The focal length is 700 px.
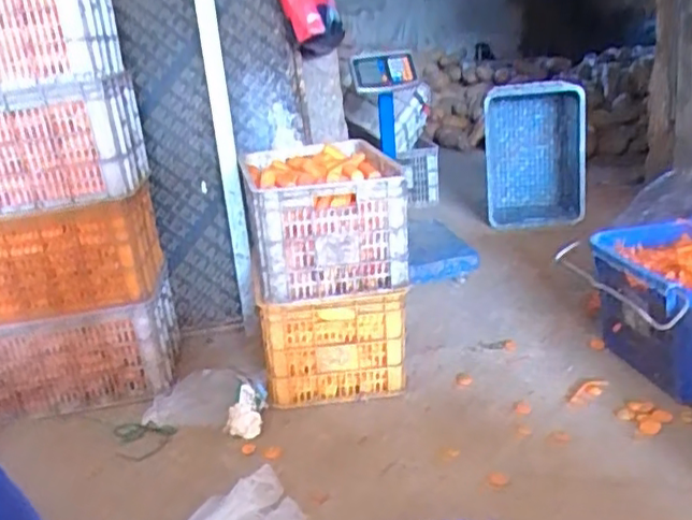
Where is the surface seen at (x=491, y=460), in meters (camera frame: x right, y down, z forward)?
(0.298, 0.411, 1.438)

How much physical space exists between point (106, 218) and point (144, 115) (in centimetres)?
65.8

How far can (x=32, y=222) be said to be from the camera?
5.586 feet

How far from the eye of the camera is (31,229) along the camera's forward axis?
1.71 meters

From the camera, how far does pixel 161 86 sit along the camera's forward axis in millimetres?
2328

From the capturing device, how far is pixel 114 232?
69.65 inches

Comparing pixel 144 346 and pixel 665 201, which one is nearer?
pixel 144 346

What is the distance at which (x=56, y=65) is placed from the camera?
1.67 m

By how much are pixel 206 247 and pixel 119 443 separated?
0.71 m

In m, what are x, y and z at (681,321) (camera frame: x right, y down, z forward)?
(0.694, 0.128, 1.449)

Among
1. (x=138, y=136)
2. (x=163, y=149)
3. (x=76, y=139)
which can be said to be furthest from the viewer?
(x=163, y=149)

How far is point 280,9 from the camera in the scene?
2.45 meters

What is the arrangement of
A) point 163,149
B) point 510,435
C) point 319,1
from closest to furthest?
point 510,435, point 163,149, point 319,1

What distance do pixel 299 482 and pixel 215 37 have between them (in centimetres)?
143.2

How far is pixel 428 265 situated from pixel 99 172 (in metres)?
1.06

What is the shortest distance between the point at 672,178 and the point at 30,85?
6.296 feet

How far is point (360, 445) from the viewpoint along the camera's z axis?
151.3 cm

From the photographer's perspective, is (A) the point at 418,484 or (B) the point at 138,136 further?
(B) the point at 138,136

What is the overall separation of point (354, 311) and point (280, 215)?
0.921 feet

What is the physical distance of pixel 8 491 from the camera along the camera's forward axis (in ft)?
1.09

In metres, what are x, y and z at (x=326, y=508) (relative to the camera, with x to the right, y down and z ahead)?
(-0.042, 0.528, 1.489)

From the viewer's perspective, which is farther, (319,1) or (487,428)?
(319,1)

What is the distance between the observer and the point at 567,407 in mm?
1599
